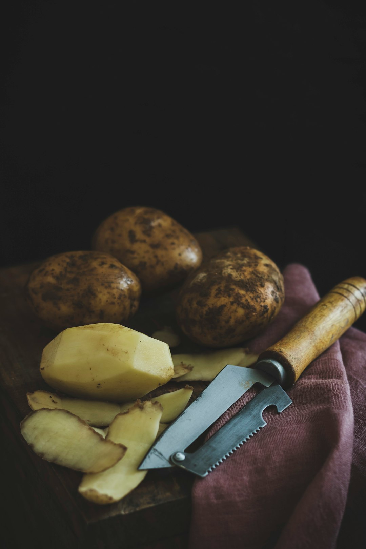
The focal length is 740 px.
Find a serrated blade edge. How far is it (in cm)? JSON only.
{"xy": [234, 432], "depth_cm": 43.9}
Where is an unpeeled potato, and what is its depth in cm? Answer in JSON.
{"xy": [83, 290], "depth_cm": 51.1}
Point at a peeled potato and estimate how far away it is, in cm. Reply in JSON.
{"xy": [105, 362], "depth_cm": 45.2}
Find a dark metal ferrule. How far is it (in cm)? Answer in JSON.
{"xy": [272, 369], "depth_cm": 47.2}
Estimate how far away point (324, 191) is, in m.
0.67
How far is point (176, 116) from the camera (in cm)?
68.0
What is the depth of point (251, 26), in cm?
63.5
